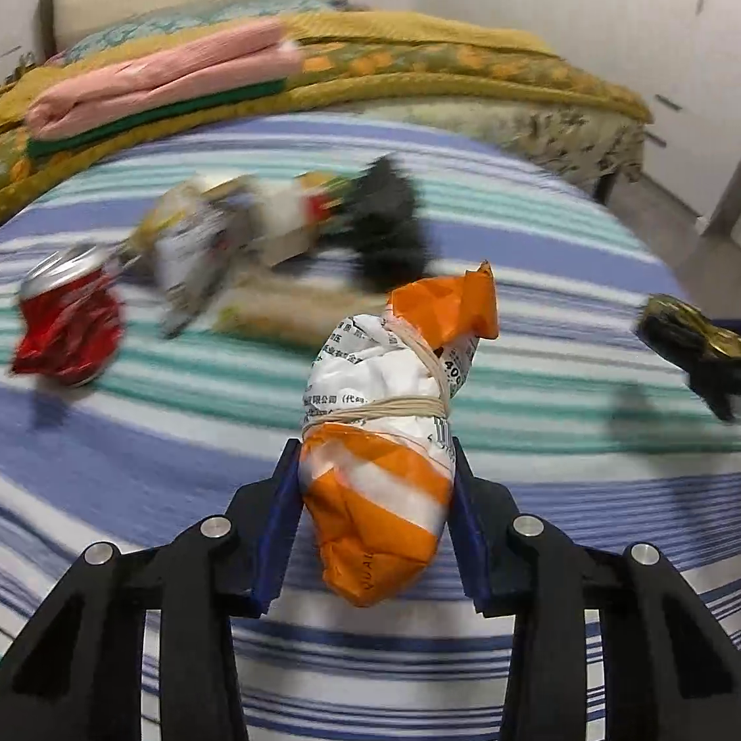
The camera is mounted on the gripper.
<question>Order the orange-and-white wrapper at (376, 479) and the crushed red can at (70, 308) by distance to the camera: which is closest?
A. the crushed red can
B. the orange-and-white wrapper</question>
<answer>B. the orange-and-white wrapper</answer>
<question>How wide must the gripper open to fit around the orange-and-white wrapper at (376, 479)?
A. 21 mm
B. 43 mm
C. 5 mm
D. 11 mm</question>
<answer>B. 43 mm</answer>
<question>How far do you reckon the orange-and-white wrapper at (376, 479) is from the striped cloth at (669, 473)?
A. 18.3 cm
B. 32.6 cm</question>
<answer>A. 18.3 cm</answer>
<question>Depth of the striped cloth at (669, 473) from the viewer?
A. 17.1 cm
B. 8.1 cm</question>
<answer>A. 17.1 cm</answer>
